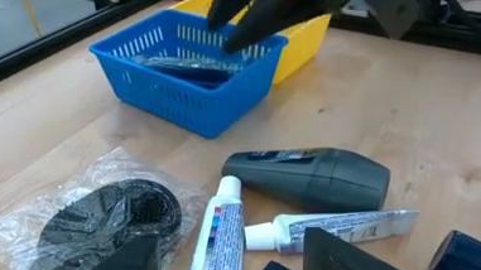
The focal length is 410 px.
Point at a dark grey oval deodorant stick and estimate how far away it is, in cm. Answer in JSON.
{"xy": [327, 179], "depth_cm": 26.3}
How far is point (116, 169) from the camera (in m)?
0.342
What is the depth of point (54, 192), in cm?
32.5
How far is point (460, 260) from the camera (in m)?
0.224
